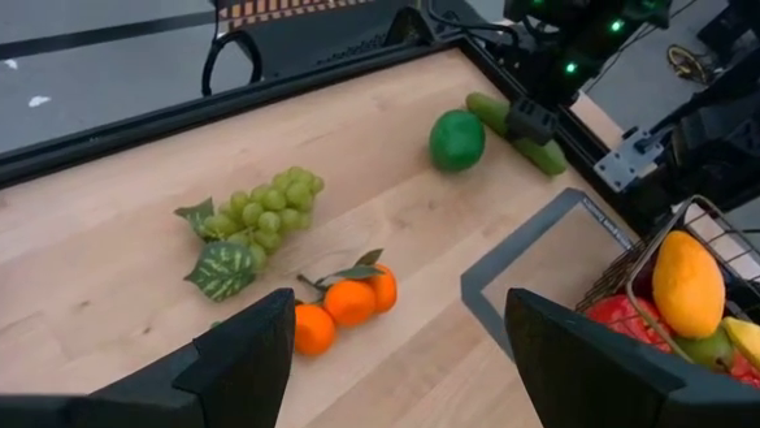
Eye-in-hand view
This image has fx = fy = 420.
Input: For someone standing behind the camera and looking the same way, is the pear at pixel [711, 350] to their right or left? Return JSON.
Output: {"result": "right"}
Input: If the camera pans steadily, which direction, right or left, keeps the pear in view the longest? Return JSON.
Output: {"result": "right"}
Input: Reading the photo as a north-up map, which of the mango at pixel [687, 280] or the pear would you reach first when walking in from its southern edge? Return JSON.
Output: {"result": "the pear"}
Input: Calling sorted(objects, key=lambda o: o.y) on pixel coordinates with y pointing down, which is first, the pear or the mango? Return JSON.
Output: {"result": "the mango"}
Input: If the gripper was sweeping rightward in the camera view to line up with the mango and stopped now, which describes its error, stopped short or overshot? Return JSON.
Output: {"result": "stopped short"}
